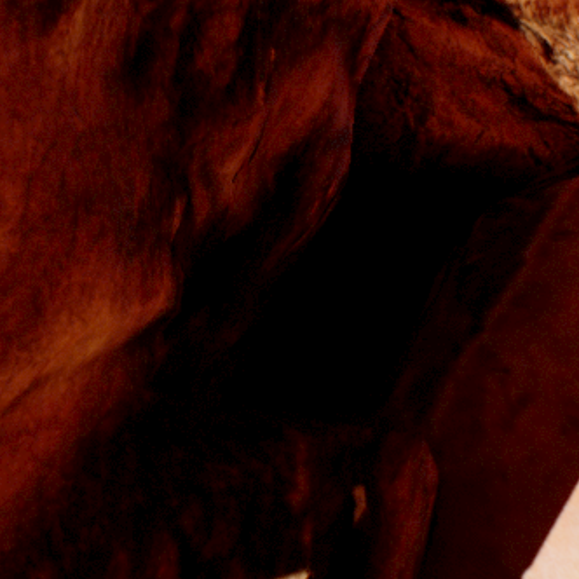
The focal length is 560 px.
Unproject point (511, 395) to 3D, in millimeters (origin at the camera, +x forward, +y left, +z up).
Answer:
(5366, -1873, -873)

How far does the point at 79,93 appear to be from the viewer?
257cm

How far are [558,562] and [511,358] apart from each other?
1.66 m

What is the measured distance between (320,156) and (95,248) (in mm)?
2868

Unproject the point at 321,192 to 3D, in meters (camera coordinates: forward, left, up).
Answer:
(5.37, -0.27, 0.95)

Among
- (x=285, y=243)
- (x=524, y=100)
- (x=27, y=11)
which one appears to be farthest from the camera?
(x=524, y=100)

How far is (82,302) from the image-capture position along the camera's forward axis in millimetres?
2584

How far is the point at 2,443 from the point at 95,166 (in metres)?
1.43

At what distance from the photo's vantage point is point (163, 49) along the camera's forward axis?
3.18 metres

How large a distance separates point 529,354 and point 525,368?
151 millimetres

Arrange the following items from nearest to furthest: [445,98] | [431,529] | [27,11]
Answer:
1. [27,11]
2. [431,529]
3. [445,98]

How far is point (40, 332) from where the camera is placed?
2.40m

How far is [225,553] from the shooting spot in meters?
2.86

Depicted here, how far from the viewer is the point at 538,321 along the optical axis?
19.0 feet

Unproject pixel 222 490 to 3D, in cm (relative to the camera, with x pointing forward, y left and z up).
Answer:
(296, 37, -101)

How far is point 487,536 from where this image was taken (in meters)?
4.71

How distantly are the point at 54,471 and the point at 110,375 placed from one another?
59 cm

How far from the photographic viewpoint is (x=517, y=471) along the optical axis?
197 inches

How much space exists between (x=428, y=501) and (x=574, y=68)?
7.55 m

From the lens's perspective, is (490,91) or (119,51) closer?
(119,51)

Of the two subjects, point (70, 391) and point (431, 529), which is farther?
point (431, 529)

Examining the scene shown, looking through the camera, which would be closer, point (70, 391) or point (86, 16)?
point (86, 16)

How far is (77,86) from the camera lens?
255 centimetres
